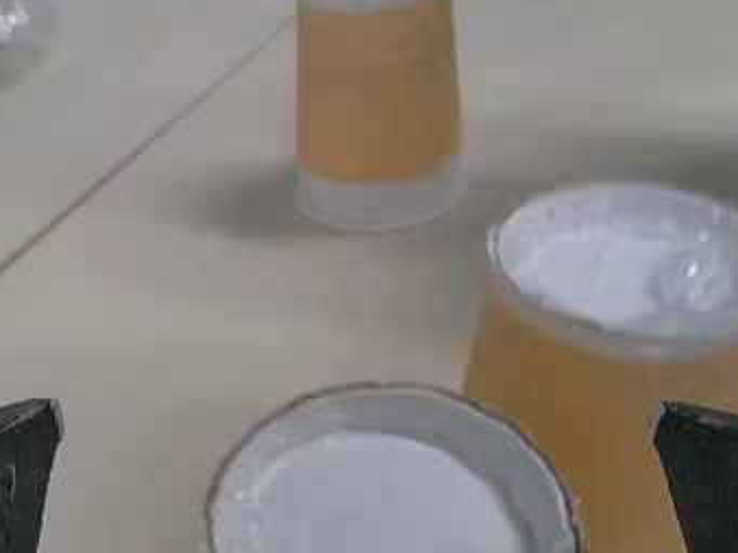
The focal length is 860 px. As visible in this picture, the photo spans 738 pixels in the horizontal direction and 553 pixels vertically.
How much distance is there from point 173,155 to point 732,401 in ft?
0.913

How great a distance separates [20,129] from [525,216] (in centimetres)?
31.1

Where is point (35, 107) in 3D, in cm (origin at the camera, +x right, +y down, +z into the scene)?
(-16.9, -8.6, 43.0)

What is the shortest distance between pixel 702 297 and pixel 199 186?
241mm

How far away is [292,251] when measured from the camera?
1.051 feet

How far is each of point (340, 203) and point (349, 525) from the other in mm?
214

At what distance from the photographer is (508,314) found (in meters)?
0.165

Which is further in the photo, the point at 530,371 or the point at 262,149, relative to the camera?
the point at 262,149

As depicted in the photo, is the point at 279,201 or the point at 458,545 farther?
the point at 279,201

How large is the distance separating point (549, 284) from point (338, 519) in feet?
0.222

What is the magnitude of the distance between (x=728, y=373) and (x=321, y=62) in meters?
0.188

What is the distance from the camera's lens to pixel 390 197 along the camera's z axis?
1.059ft

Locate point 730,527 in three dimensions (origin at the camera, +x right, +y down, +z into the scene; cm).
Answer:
(3.6, 2.5, 8.8)

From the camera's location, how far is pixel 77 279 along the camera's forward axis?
309 millimetres

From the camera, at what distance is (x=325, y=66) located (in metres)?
0.303

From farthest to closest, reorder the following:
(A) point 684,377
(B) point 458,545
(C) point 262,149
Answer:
(C) point 262,149
(A) point 684,377
(B) point 458,545

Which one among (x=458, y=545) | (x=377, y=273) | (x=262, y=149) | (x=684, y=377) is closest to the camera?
(x=458, y=545)

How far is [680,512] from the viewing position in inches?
3.84

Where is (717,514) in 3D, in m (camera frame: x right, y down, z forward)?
(0.036, 0.025, 0.090)

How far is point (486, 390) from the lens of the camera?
175mm

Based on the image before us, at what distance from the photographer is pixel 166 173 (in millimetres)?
371

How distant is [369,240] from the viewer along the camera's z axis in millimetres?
324

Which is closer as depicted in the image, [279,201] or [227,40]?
[279,201]
